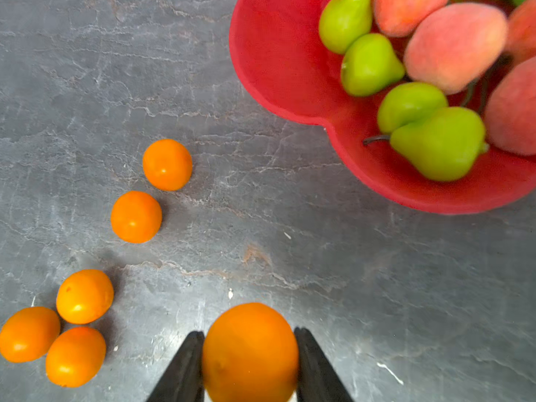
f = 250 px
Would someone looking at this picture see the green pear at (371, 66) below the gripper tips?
No.
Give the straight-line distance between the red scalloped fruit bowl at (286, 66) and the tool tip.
approx 5.4 inches
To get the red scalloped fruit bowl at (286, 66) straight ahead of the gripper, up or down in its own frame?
The gripper should go up.
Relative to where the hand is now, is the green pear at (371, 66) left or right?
It's right for the green pear at (371, 66).
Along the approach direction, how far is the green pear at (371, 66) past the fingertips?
3.6 inches more.
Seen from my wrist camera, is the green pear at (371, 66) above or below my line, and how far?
Target offset 3.5 inches up.
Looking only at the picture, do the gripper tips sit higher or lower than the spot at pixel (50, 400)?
In the picture, the gripper tips appear higher than the spot at pixel (50, 400).
